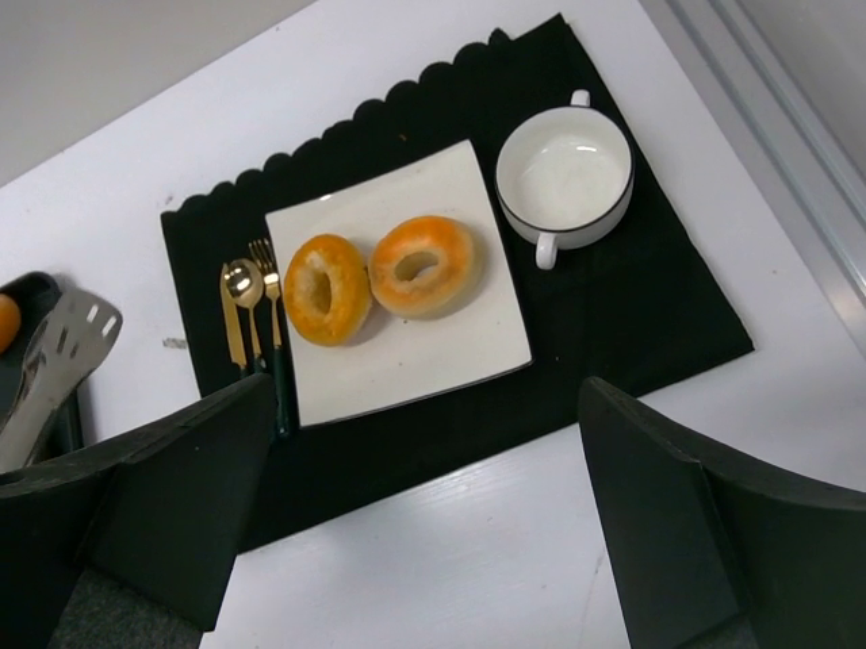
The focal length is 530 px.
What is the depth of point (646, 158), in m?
0.445
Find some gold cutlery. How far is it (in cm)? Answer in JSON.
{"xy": [251, 318], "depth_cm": 51.7}
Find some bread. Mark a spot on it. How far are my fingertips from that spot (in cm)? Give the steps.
Where the fingertips would meet: pixel (424, 388), depth ≈ 14.9 cm
Bread: pixel (345, 308), depth ≈ 43.5 cm
Forward = object depth − fingertip depth = 43.5 − 14.9 = 28.6 cm
Right of the fingertips ≈ -7.5 cm
Down from the fingertips ≈ -2.9 cm
Distance = √(forward² + right² + down²) = √(28.6² + (-7.5)² + (-2.9)²) = 29.7 cm
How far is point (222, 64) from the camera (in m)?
0.605
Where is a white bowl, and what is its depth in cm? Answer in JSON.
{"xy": [564, 169], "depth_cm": 44.4}
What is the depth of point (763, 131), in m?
0.426
